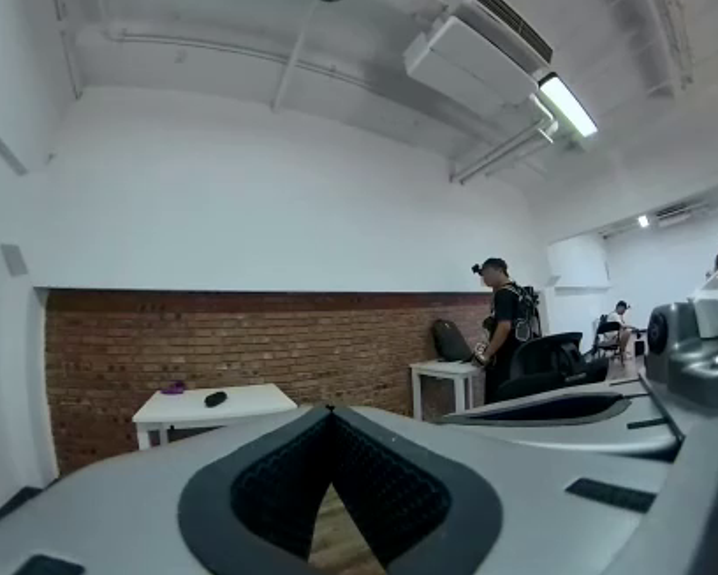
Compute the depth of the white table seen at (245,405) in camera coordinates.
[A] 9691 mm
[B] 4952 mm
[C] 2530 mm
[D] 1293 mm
[D]
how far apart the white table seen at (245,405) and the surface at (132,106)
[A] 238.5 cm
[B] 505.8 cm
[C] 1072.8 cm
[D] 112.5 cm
[A]
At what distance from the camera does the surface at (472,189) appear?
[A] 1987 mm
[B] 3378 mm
[B]
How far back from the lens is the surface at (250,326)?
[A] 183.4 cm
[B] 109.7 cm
[A]
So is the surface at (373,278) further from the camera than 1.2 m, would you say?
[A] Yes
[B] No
[A]
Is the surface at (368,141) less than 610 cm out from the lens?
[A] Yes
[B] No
[A]
